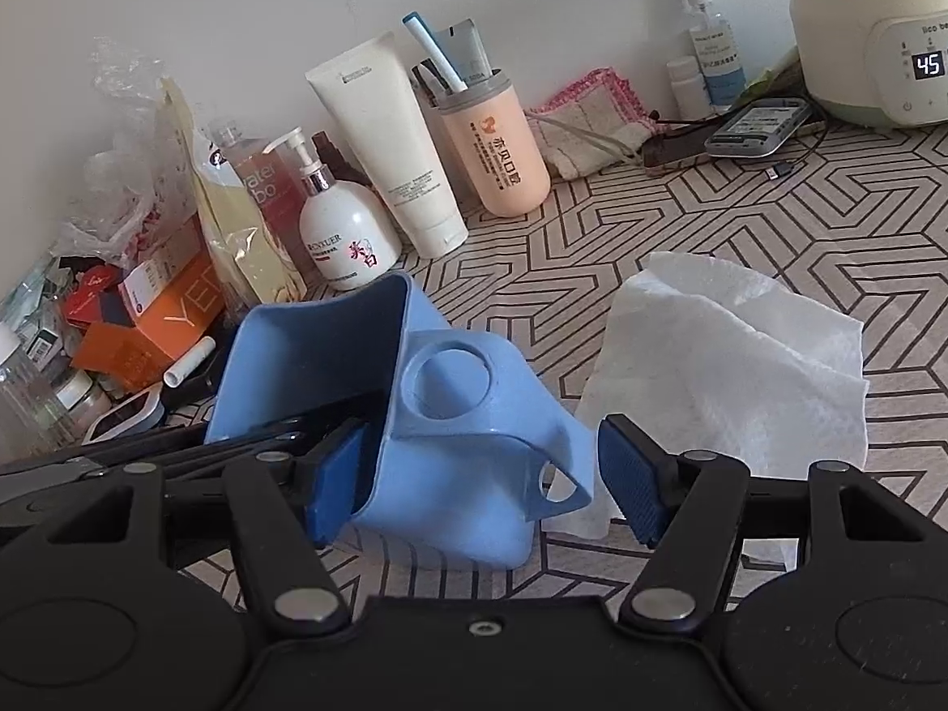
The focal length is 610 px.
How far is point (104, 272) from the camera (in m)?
0.532
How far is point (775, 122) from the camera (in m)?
0.403
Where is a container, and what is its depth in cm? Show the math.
Pixel: (490, 137)
Endpoints: (469, 85), (523, 214)
Span in pixels = √((523 − 469)² + (214 − 85)²) = 140 px
Physical span ≈ 11.3 cm
Depth = focal length × physical span / span in pixels = 610 × 11.3 / 140 = 49.2 cm
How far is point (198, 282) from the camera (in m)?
0.534
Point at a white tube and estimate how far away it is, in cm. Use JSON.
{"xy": [365, 89], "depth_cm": 44.2}
